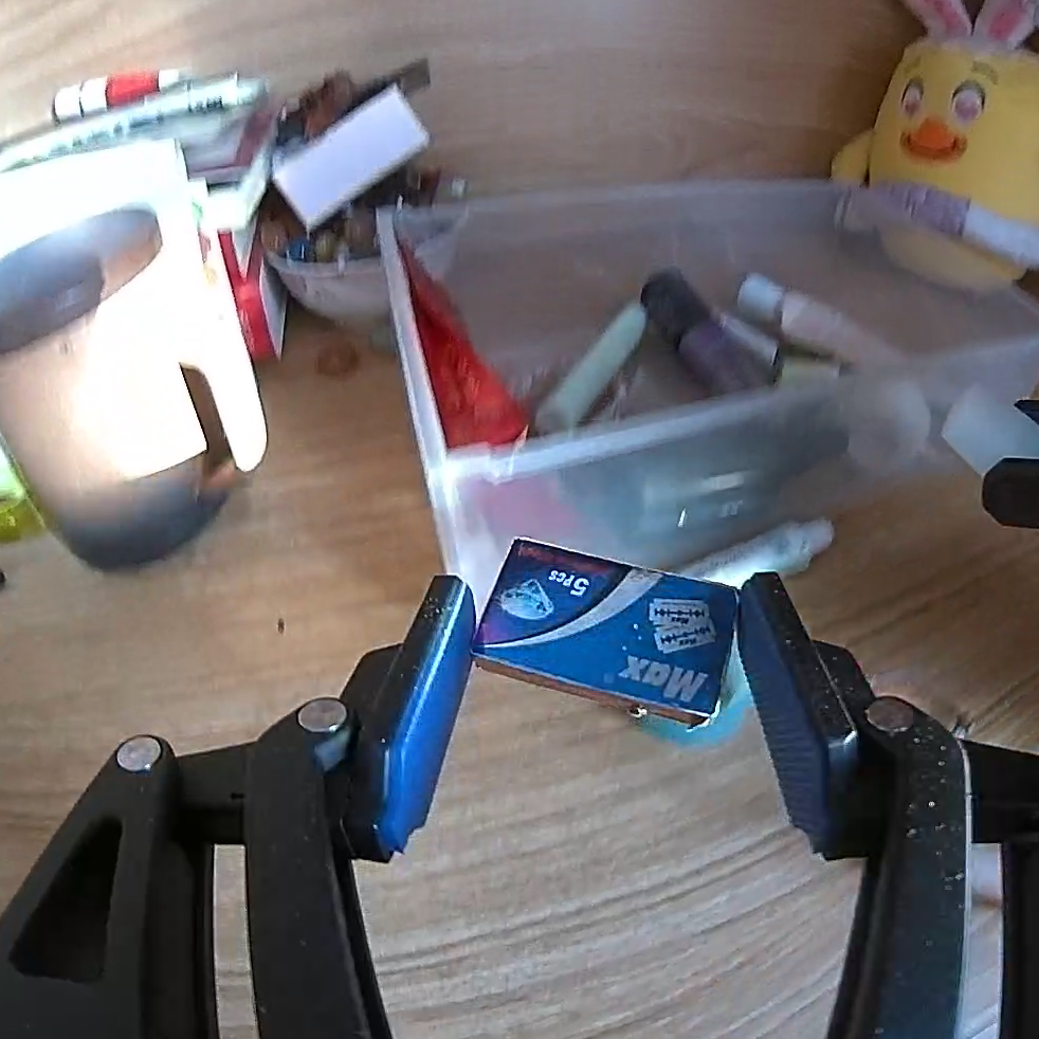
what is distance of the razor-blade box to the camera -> ~117 mm
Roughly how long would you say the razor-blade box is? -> ~48 mm
